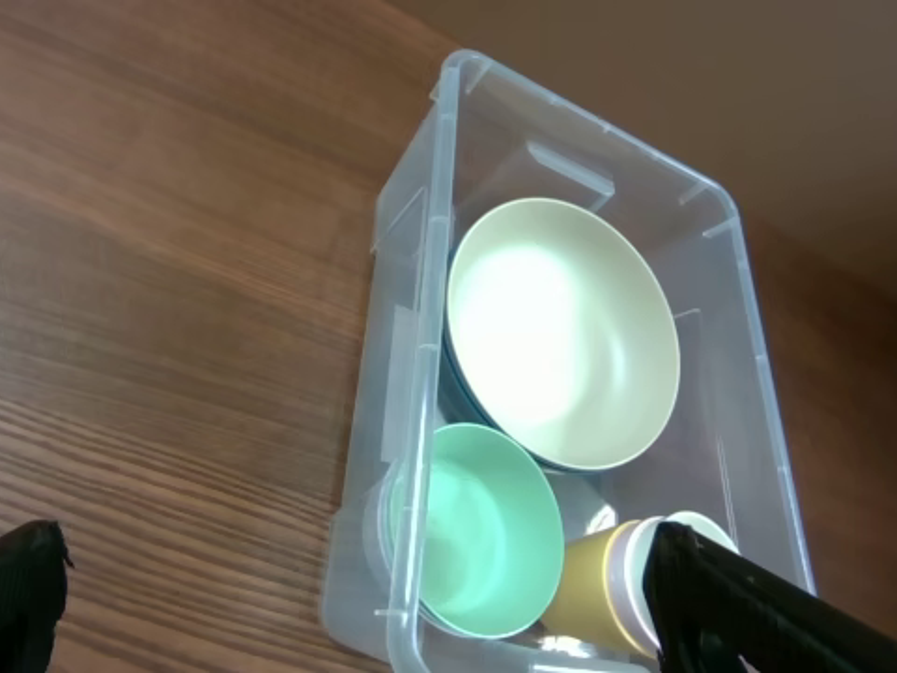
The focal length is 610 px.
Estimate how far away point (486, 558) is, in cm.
39.3
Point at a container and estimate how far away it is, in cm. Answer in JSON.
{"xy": [505, 146], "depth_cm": 46.3}
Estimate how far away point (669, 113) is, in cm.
66.8
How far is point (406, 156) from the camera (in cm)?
45.0
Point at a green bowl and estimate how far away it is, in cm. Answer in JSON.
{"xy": [494, 522], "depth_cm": 40.2}
